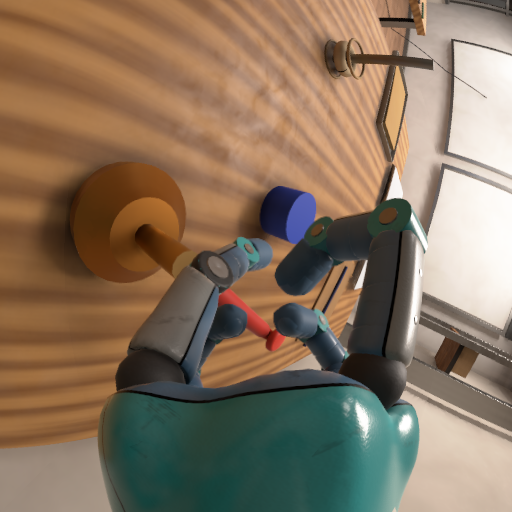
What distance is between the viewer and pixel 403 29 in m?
2.443

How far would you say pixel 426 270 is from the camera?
244.3cm

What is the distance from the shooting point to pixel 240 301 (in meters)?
0.175

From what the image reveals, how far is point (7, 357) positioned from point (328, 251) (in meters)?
0.303

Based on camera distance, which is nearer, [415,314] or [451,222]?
[415,314]

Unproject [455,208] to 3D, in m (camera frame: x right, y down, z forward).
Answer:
(2.460, -0.586, 2.265)

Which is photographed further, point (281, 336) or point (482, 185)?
point (482, 185)

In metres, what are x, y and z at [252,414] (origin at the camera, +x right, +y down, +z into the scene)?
(0.000, 0.021, 0.028)

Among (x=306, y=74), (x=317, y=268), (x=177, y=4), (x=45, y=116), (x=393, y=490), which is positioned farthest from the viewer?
(x=306, y=74)

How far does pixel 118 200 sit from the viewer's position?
15.3cm

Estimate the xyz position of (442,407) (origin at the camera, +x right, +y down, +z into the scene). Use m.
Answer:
(1.186, 0.963, 1.015)

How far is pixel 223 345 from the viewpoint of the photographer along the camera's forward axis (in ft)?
1.360

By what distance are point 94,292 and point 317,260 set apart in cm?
22.7

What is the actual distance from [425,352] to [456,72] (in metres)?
4.182

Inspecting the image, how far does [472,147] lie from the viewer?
6.876ft

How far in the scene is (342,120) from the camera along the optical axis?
44.0 cm

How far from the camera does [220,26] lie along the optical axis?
0.184m

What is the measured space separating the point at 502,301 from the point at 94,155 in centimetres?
348.5

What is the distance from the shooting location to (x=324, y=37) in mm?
301

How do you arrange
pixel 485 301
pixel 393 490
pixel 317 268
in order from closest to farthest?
pixel 393 490 < pixel 317 268 < pixel 485 301

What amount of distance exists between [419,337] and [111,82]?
3352 mm

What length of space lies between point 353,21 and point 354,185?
43.3cm

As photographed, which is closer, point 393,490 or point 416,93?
point 393,490
